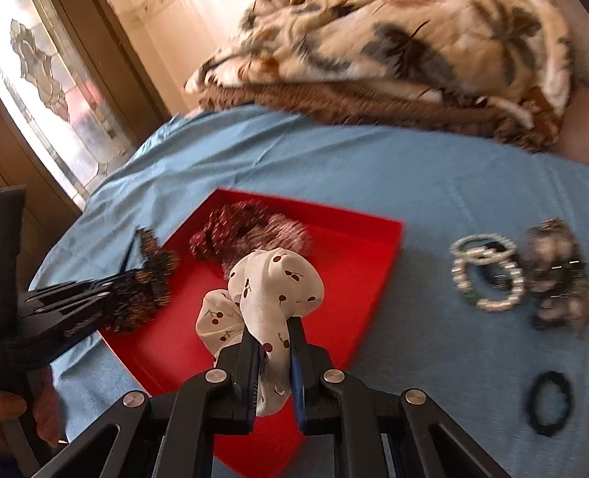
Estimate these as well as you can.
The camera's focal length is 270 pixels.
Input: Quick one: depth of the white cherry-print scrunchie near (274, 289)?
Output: It's about 111 millimetres away.
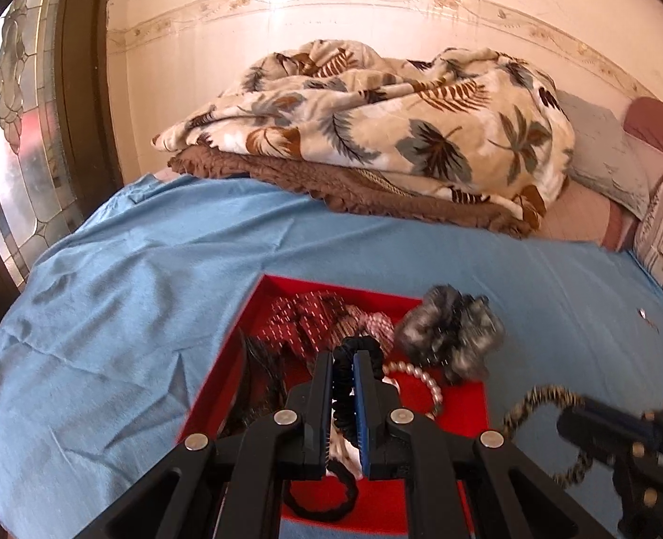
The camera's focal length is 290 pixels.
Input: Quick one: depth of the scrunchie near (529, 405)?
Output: It's about 103 millimetres away.
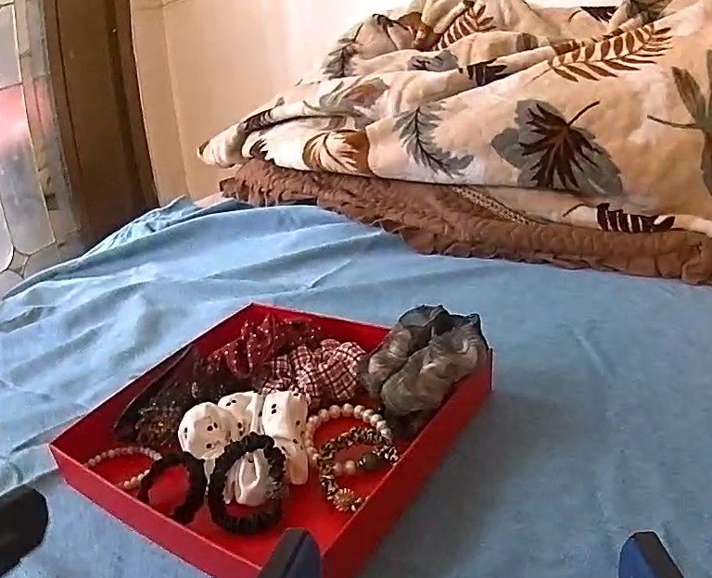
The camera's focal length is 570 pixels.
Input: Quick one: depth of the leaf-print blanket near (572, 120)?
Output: It's about 562 millimetres away.
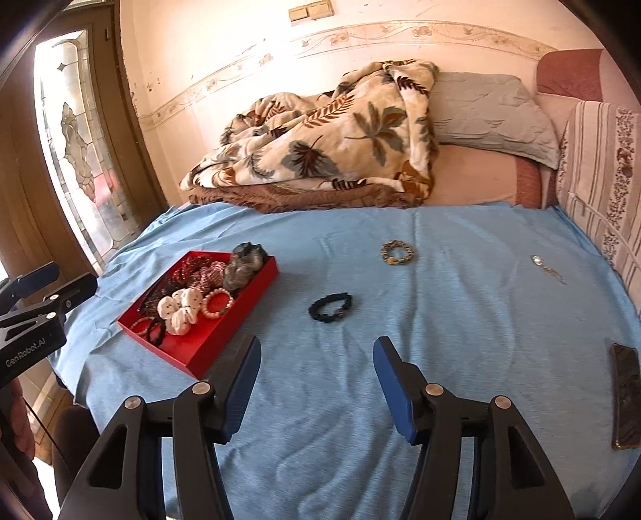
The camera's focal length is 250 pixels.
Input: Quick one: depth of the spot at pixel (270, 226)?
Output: It's about 595 millimetres away.
